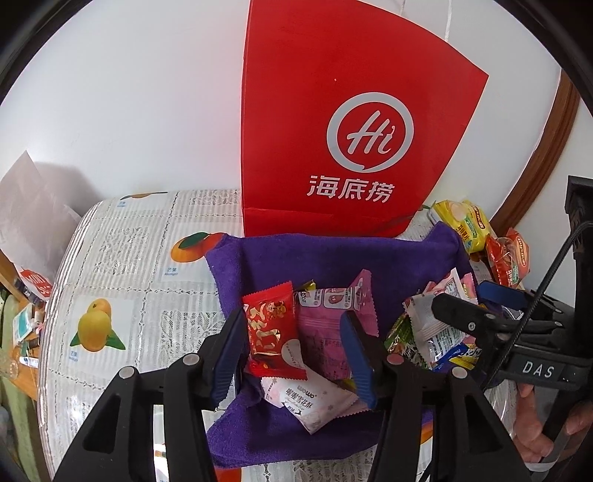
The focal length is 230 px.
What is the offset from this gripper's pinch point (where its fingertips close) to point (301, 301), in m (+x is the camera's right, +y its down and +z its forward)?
(0.007, 0.000, 0.046)

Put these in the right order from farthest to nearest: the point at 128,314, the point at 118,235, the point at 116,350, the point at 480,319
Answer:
the point at 118,235, the point at 128,314, the point at 116,350, the point at 480,319

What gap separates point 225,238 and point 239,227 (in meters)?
0.028

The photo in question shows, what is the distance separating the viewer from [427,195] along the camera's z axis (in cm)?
24.2

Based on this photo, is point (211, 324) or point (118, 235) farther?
point (118, 235)

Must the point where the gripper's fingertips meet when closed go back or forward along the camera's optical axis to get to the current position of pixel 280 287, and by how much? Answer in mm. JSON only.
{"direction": "forward", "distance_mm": 46}

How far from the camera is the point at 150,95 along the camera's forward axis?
0.192m

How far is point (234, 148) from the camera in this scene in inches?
11.27

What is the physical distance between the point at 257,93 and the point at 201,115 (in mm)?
148

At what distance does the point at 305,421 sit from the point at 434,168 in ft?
0.924

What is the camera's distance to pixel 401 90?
13.4 cm

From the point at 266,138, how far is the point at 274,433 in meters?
0.248

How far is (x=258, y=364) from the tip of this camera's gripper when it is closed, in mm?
68

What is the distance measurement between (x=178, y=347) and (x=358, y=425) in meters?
0.183

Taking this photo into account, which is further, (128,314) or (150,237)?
(150,237)

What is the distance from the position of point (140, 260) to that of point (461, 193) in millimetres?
616

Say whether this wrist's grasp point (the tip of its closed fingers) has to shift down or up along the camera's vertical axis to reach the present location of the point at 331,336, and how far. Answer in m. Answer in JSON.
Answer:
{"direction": "down", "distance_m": 0.024}

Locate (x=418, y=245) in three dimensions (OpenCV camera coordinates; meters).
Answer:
(0.170, -0.016, 0.274)

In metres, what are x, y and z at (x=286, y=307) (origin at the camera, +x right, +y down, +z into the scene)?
(-0.005, 0.038, 0.168)

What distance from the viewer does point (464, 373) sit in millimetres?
58

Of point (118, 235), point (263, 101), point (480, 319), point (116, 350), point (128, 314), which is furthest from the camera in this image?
point (118, 235)

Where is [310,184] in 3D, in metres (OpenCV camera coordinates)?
(0.018, -0.072, 0.217)

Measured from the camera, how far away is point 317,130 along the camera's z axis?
0.168 m

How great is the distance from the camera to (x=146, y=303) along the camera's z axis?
0.680 ft

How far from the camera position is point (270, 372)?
0.164m

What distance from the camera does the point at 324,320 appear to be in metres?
0.163

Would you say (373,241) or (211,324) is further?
(373,241)
